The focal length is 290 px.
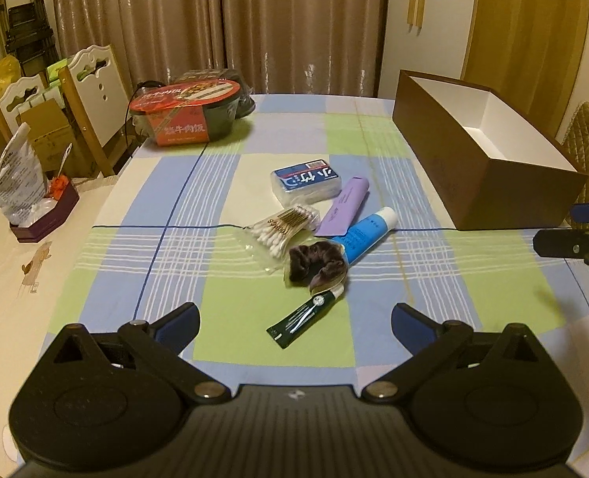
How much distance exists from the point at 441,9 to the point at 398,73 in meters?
0.47

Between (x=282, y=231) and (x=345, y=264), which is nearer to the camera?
(x=345, y=264)

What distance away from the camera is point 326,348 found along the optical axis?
0.823 ft

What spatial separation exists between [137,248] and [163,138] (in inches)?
9.43

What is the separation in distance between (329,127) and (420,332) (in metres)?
0.51

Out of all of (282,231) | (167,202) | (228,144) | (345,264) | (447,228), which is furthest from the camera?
(228,144)

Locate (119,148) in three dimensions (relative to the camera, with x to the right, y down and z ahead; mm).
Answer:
(-749, -382, 1051)

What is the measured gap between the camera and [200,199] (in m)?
0.39

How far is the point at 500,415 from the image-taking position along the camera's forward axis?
4.2 centimetres

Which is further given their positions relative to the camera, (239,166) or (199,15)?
(199,15)

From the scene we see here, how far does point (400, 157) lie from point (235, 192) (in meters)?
0.29

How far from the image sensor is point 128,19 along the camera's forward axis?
1.02 meters

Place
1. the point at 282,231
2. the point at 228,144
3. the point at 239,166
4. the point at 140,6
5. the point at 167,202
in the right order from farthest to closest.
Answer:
the point at 140,6
the point at 228,144
the point at 239,166
the point at 167,202
the point at 282,231

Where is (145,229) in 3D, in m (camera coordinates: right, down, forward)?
(-0.197, -0.012, 0.353)

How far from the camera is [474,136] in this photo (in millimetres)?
554

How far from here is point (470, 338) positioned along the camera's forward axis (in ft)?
0.26

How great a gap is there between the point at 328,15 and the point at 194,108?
1187mm

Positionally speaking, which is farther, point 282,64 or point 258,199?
point 282,64

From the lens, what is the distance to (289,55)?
4.374ft

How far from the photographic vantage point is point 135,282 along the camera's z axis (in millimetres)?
295

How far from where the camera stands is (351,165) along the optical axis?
452 millimetres

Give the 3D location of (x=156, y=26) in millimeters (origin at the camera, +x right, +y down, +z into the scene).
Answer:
(-713, -1091, 1090)

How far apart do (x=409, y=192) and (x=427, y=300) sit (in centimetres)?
18.7
